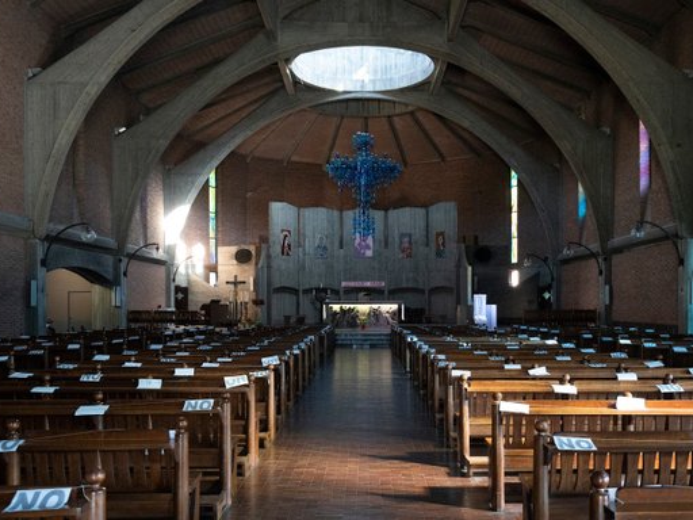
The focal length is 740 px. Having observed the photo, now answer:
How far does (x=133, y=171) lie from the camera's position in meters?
22.6

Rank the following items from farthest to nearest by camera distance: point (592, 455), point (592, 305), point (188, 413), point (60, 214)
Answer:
1. point (592, 305)
2. point (60, 214)
3. point (188, 413)
4. point (592, 455)

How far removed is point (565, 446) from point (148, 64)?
67.5 feet

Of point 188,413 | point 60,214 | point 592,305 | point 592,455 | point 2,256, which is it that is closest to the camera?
point 592,455

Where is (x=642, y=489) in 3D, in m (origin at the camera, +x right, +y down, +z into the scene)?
(0.98, 0.76, 2.42)

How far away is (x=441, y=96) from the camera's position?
27724 mm

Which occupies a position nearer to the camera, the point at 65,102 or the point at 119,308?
the point at 65,102

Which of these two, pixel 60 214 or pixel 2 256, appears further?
pixel 60 214

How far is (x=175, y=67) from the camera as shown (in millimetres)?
22763

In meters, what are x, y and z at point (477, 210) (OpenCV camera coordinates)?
(5.84, -2.21, 32.72)

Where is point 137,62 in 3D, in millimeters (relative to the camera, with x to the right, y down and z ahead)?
(-6041, -5692, 21389)

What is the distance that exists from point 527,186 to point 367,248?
745 centimetres

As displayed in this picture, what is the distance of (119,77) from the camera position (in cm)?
2201

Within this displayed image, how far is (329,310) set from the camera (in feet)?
91.2

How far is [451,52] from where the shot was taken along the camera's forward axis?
22.5 metres

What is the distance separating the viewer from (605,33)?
16.7 m

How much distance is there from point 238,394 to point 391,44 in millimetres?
18665

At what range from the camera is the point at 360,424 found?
8.64 meters

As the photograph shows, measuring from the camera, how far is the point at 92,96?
1698 cm

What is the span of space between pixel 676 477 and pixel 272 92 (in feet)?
84.6

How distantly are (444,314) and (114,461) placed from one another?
2839 cm

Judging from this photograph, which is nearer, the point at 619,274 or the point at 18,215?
the point at 18,215

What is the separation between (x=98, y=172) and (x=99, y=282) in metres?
3.24
